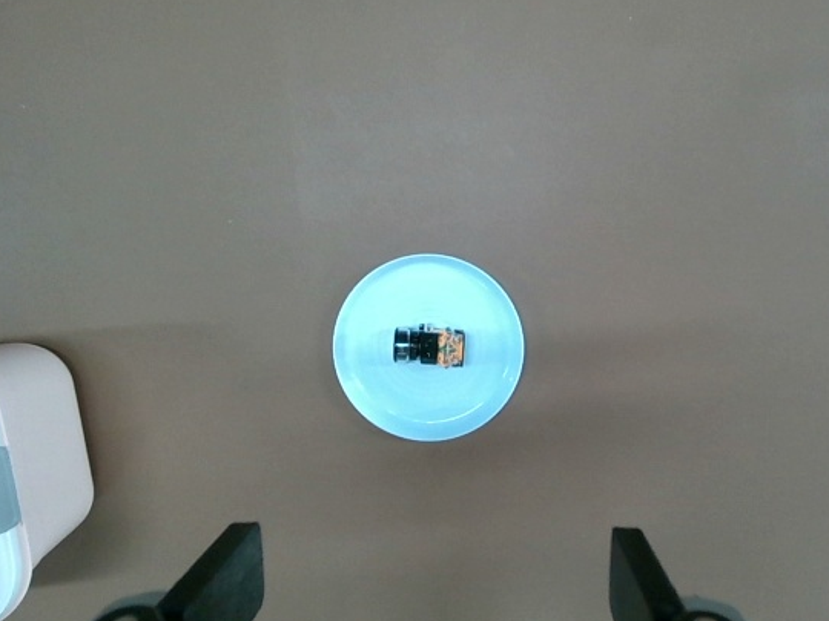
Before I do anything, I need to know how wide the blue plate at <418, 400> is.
approximately 18.3 cm
